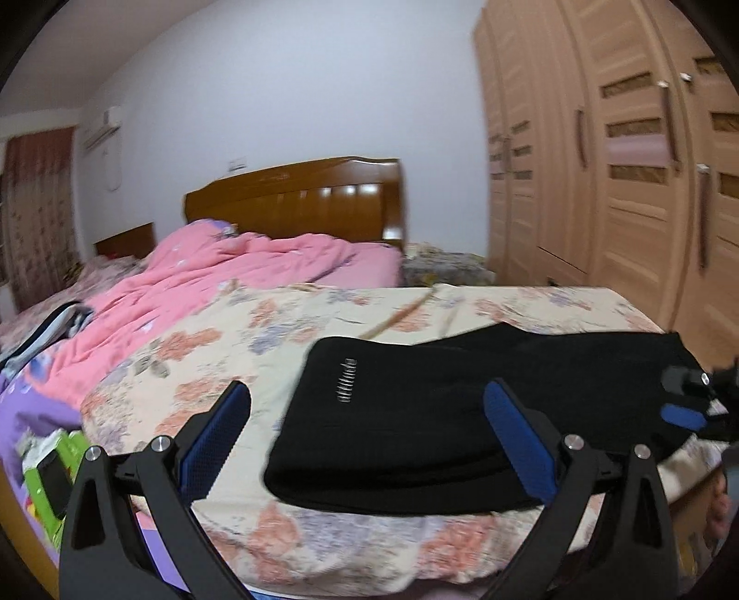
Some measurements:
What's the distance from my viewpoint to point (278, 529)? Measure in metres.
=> About 0.186 m.
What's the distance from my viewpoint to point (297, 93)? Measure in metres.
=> About 1.631 m.
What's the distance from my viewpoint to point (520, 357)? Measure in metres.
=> About 0.368 m.
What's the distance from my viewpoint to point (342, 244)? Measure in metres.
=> About 1.539 m.
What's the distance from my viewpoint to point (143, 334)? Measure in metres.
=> About 0.616 m.
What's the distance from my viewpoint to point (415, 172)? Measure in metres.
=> About 1.785 m.
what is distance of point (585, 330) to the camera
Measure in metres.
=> About 0.431 m.
